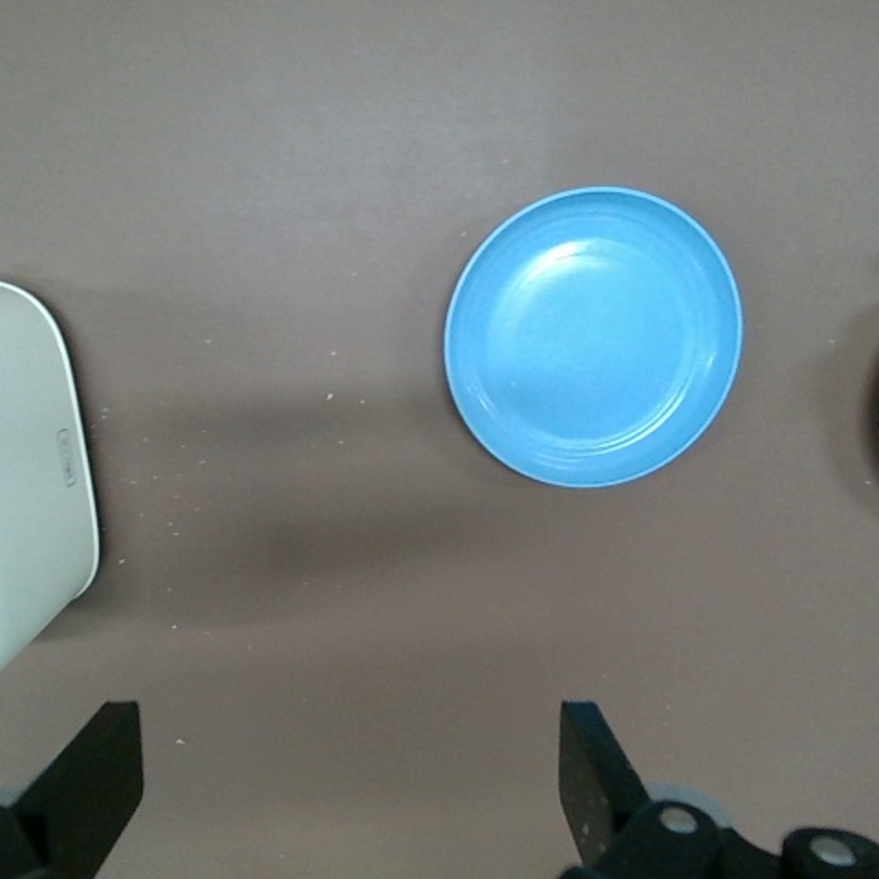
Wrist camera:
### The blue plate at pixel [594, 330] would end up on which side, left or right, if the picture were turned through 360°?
Right

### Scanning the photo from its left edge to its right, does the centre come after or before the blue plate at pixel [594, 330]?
Before

